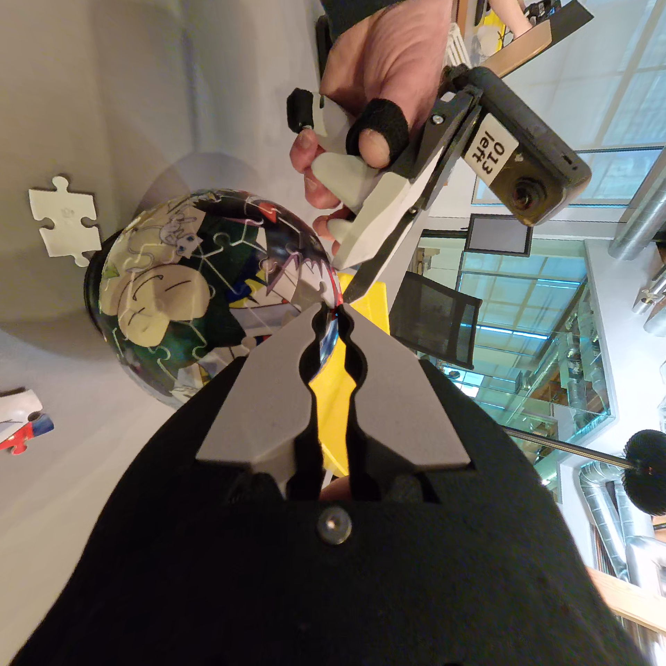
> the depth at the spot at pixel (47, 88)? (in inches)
About 5.1 inches.
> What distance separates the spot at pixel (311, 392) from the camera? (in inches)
About 3.2 inches from the camera.
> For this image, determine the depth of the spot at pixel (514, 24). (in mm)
About 1144 millimeters from the camera.
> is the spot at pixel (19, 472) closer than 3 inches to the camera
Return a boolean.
False
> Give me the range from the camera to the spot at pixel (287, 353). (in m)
About 0.097 meters.
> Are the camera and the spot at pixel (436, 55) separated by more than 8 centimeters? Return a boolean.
True
